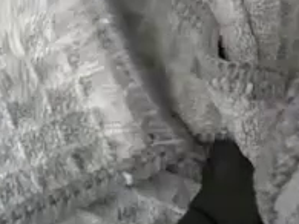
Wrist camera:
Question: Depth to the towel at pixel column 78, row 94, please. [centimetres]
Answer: 12.9 cm

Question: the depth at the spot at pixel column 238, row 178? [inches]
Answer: 3.4 in

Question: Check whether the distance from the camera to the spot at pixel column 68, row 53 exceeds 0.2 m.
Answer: no

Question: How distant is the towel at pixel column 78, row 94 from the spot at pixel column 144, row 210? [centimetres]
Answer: 3.3 cm

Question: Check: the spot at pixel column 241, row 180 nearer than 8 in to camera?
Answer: yes

